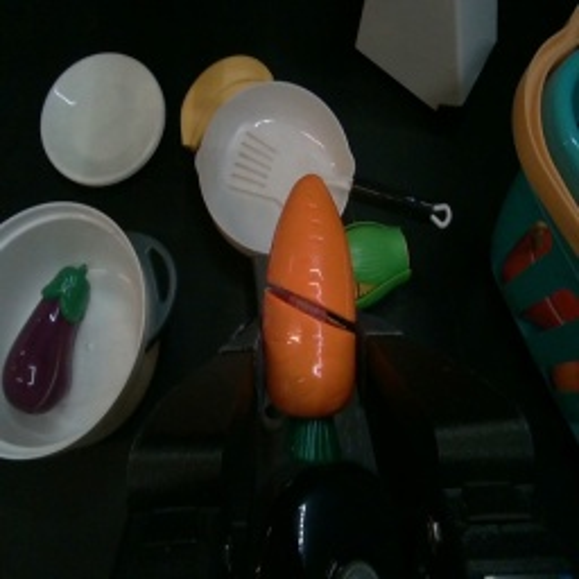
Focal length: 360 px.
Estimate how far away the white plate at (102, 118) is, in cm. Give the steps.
Actual size ≈ 11.3 cm
Edge pixels: (60, 77), (145, 162)
Size in pixels = sqrt((145 - 60)^2 + (162 - 77)^2) = 120 px
Depth = focal length * actual size / size in pixels = 360 * 11.3 / 120 = 33.9 cm
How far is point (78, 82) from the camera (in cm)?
33.1
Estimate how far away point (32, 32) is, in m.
0.354
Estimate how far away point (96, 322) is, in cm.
25.7
